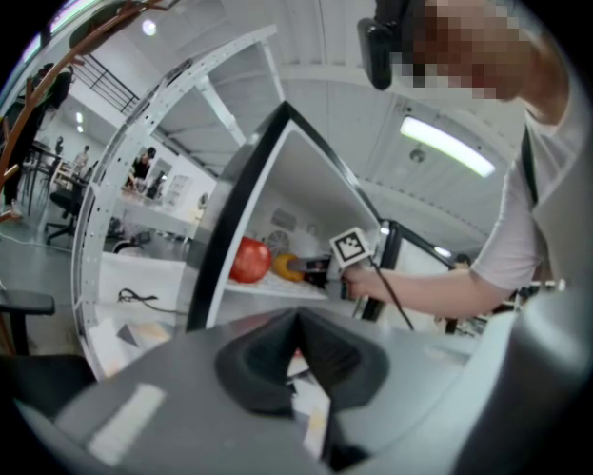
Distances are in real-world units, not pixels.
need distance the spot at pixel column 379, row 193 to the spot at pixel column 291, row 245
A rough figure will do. 276 cm.
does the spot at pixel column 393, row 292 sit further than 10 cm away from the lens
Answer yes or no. Yes.
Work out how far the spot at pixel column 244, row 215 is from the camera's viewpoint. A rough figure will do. 14 cm.
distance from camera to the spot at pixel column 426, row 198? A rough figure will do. 216 cm.
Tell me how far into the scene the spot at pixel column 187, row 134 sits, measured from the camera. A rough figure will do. 55 cm.
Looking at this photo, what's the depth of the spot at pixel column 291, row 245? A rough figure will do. 45 cm.
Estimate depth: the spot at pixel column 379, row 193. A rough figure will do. 250 cm.
